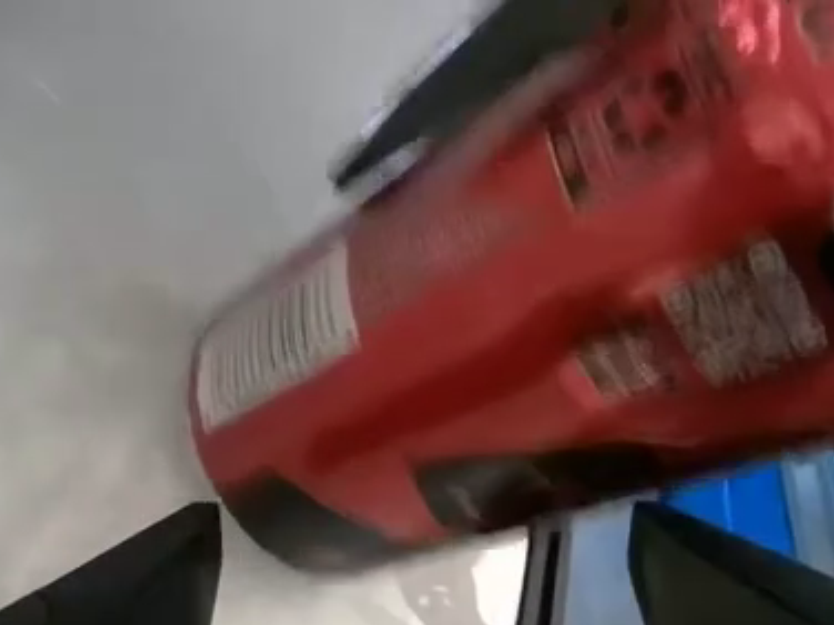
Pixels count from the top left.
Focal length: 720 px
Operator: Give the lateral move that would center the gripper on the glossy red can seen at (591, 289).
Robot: Right 1.9 centimeters
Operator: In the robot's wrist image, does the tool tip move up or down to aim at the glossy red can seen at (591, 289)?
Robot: Up
